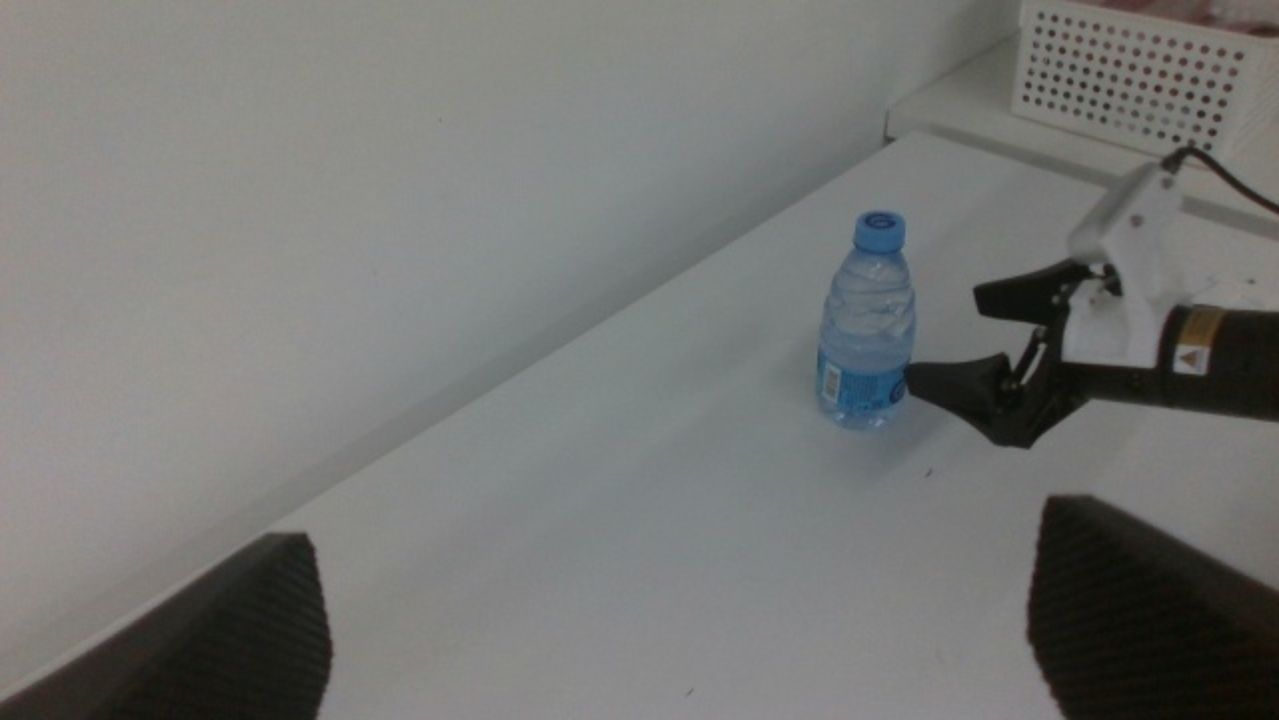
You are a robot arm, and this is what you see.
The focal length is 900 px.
- the bottle located at [868, 313] width (real): 6.1 centimeters
- nearer item, the white perforated basket located at [1152, 83] vs the bottle located at [868, 313]: The bottle
- the bottle located at [868, 313] size along longest axis: 15.6 centimeters
- d(the bottle located at [868, 313], the white perforated basket located at [1152, 83]): 47.5 centimeters
